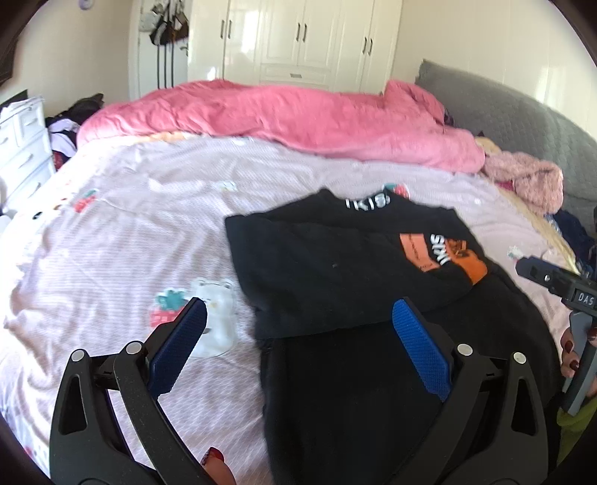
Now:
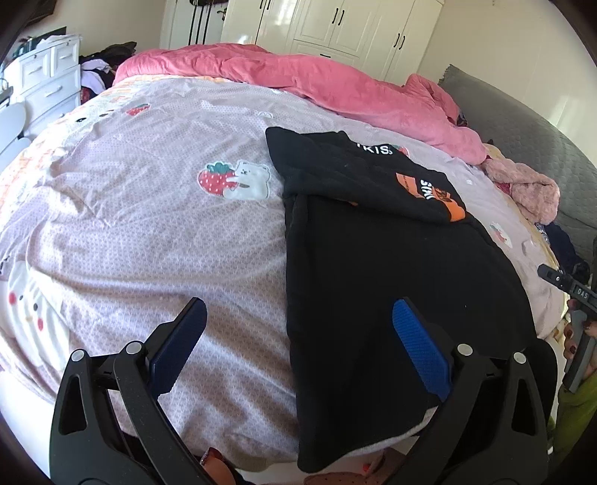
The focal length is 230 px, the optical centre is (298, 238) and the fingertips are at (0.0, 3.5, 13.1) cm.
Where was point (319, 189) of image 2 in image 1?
[299, 328]
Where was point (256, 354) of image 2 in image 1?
out of view
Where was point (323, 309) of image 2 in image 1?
out of view
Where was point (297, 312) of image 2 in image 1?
out of view
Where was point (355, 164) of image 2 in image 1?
[346, 247]
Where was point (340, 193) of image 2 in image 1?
[329, 322]
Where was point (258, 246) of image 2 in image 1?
[233, 432]
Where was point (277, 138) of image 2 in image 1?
[239, 239]
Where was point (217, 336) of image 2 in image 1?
out of view
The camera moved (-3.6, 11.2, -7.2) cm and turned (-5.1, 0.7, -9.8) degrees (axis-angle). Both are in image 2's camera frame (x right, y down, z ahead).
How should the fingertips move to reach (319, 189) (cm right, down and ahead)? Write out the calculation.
Same point in image 1: (299, 328)
Lens distortion: small
Without the rotation = (299, 328) rotated by (5.1, -0.7, 9.8) degrees = (283, 304)
Shift in y = 304 − 189 = 115 px
Pixels from centre = 304 − 238 = 66 px
Depth = (focal length × move down − pixels from centre × move ahead) ÷ shift = (230 × 11.2 − 66 × (-7.2)) ÷ 115 = (2576 − (-475.2)) ÷ 115 = 3051.2 ÷ 115 = 26.5 cm
Right of the camera = (x − centre x) × depth ÷ focal length = (319 − 298) × 26.5 ÷ 230 = 2.4 cm
Down from the camera = (y − centre y) × depth ÷ focal length = (189 − 238) × 26.5 ÷ 230 = -5.6 cm
Offset = (right, down, depth) − fingertips = (2.4, -5.6, 26.5) − (0.0, 3.5, 13.1) = (2.4, -9.1, 13.4) cm
Would the fingertips close on that exact spot? no
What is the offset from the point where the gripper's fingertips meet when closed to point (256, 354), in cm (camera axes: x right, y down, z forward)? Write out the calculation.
Same point in image 1: out of view, so can't triangulate
Depth by eye ≈ 13.8 cm
Right of the camera ≈ -2.8 cm
Down from the camera ≈ 7.8 cm
Offset = (right, down, depth) − fingertips = (-2.8, 7.8, 13.8) − (0.0, 3.5, 13.1) = (-2.8, 4.3, 0.7) cm
Would the fingertips close on that exact spot? no
